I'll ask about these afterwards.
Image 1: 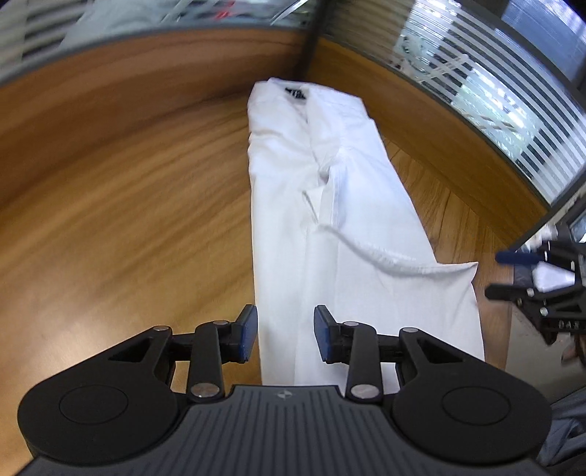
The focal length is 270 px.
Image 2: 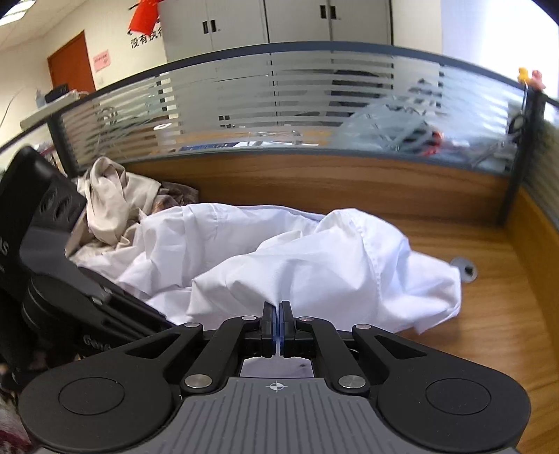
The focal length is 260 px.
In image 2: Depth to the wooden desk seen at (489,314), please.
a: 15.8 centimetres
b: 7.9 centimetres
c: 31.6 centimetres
c
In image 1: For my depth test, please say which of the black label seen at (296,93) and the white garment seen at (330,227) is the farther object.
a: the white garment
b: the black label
b
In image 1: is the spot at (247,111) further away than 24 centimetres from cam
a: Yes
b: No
a
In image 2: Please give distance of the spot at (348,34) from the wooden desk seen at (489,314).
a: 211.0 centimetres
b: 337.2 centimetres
a
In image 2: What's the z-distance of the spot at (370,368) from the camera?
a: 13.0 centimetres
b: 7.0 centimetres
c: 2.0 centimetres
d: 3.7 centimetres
b
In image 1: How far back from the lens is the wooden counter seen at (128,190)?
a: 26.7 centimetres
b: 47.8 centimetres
a
